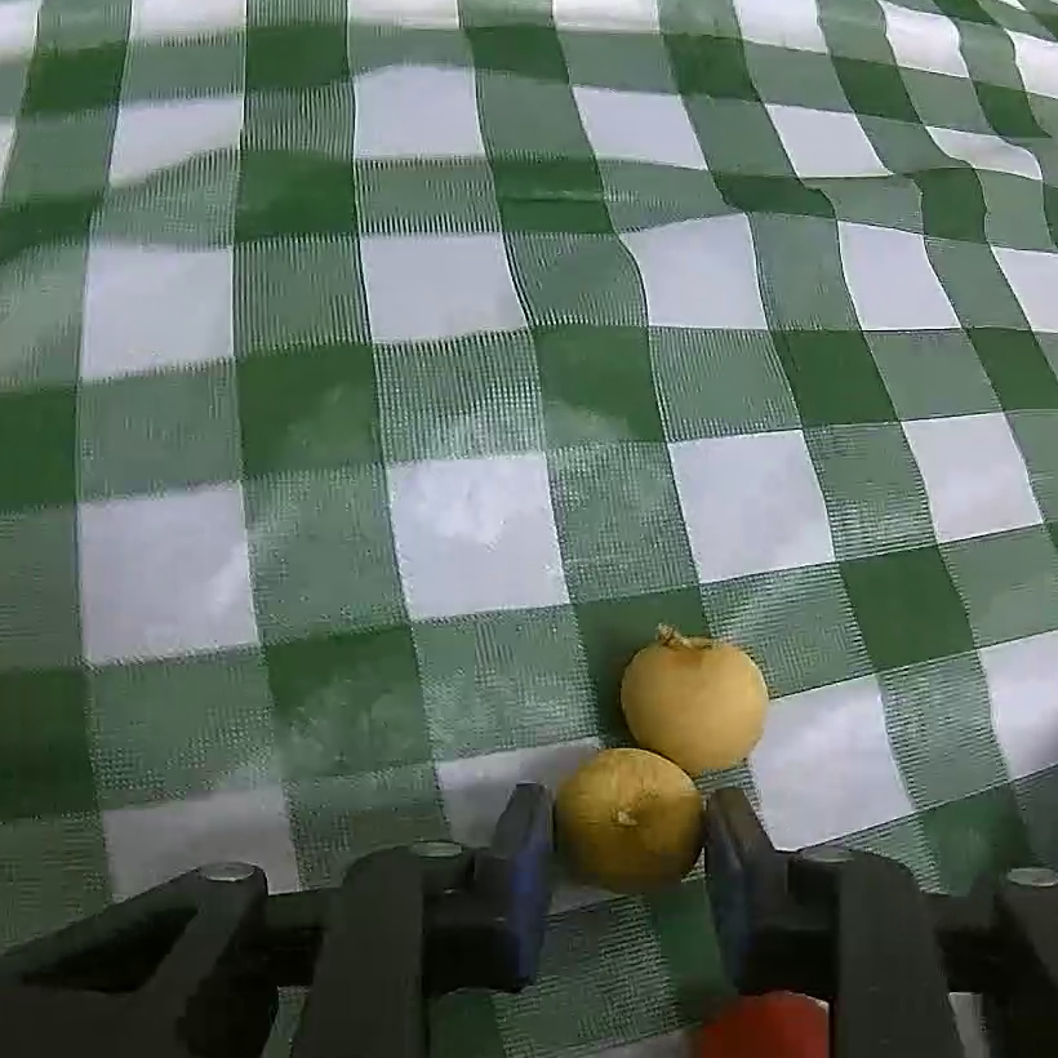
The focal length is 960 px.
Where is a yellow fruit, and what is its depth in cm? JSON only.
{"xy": [693, 697], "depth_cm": 17.2}
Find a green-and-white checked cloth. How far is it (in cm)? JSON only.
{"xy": [270, 236], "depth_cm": 19.2}
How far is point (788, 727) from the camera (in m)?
0.194
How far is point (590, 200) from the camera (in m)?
0.224
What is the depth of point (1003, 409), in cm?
23.9
